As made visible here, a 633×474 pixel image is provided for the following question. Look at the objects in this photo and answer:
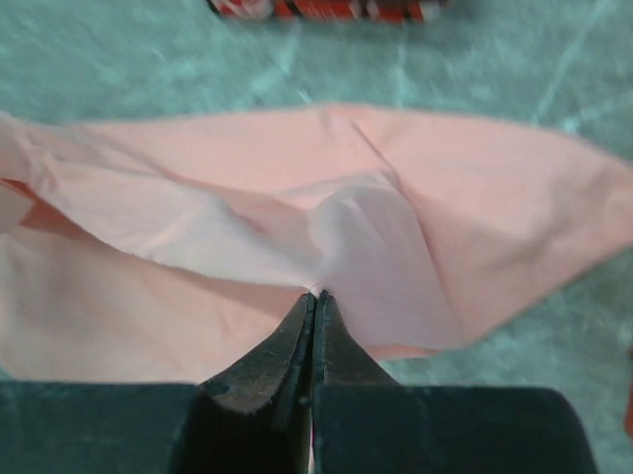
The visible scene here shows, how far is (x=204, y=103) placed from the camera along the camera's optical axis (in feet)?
1.515

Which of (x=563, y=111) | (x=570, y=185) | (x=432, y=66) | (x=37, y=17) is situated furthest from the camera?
(x=37, y=17)

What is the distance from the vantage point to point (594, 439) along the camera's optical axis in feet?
1.041

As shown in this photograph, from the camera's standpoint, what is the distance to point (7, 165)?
1.274ft

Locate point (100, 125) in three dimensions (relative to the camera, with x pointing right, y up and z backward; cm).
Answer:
(-22.1, 11.5, -47.5)

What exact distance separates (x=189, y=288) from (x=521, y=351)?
290 millimetres

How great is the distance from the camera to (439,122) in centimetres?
39.7

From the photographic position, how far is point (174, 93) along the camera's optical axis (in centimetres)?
47.3

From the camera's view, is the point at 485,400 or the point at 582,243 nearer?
the point at 485,400

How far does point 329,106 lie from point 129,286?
0.834 ft

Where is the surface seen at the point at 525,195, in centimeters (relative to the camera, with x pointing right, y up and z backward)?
(17.1, 3.4, -36.6)

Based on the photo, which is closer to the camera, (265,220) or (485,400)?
(485,400)

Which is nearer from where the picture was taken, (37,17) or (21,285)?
(21,285)

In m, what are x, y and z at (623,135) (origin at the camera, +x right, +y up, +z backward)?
(0.248, 0.082, -0.357)

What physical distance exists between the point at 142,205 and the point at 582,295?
359 mm

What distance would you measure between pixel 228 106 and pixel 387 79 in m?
0.157

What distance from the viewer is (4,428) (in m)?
0.033

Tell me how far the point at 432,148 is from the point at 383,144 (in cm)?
4.3

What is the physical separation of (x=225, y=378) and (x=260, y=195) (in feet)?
1.122

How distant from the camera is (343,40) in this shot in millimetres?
438

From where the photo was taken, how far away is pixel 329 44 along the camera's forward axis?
0.441m

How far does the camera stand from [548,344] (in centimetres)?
33.9

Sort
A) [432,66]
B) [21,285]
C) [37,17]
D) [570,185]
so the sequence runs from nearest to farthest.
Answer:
[570,185], [432,66], [21,285], [37,17]
